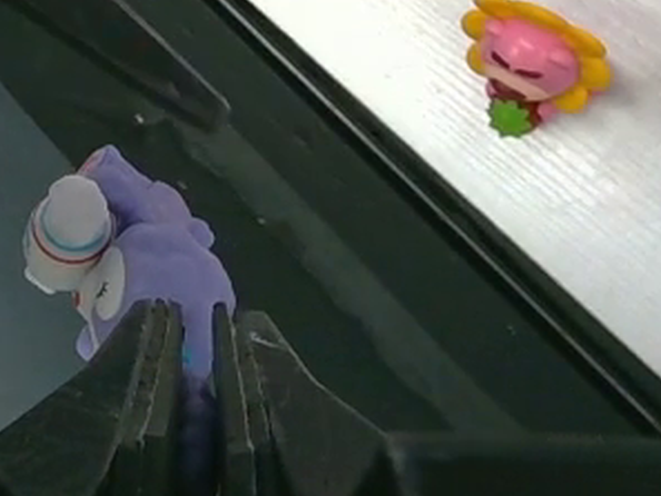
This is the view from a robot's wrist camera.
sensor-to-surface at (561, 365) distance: 0.397 meters
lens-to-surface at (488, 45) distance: 0.328 meters
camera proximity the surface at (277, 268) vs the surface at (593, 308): the surface at (593, 308)
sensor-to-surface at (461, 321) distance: 0.413 meters
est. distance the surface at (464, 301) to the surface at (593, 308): 0.054 meters
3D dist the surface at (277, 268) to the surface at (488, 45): 0.172 meters
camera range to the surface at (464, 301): 0.410 meters
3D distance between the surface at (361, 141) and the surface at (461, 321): 0.093 meters
